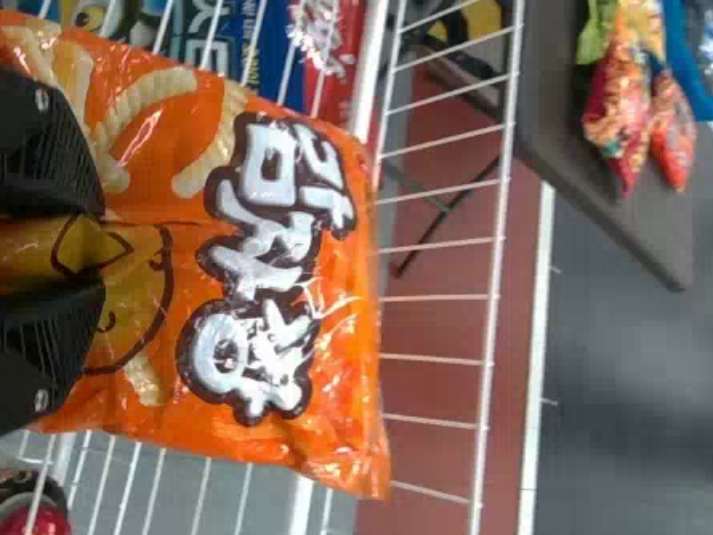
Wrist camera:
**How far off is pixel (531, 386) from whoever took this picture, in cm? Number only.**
240.1

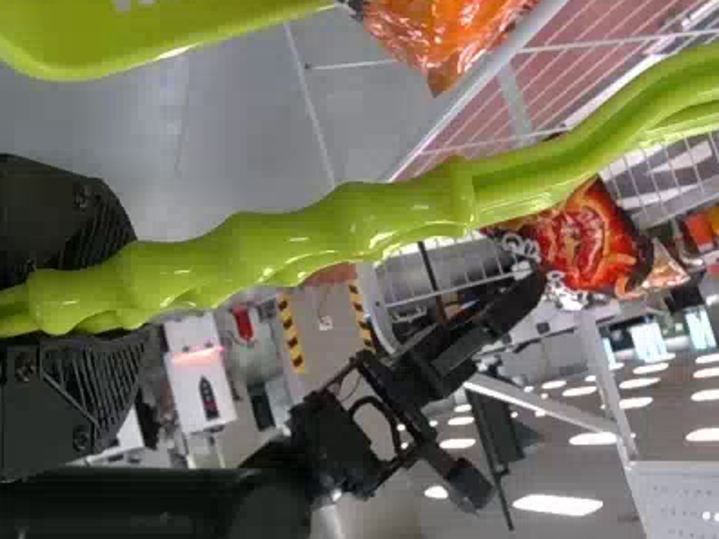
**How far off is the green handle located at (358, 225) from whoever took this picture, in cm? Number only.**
14.1

